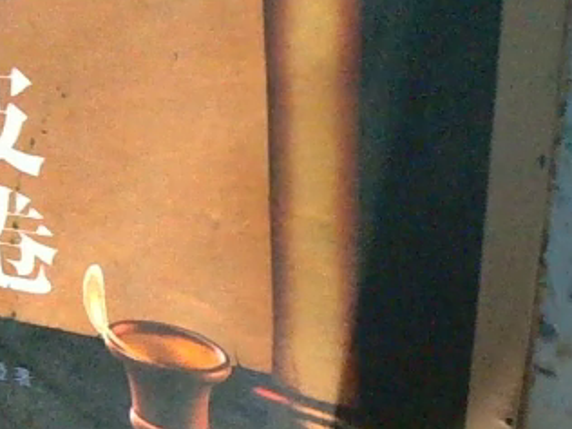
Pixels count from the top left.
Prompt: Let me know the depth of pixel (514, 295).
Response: Estimated at 3.0 in.

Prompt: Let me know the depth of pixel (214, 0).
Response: Estimated at 3.3 in.

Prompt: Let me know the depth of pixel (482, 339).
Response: Estimated at 3.1 in.

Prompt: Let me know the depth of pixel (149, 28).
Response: Estimated at 3.5 in.

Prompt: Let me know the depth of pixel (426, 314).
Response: Estimated at 3.2 in.

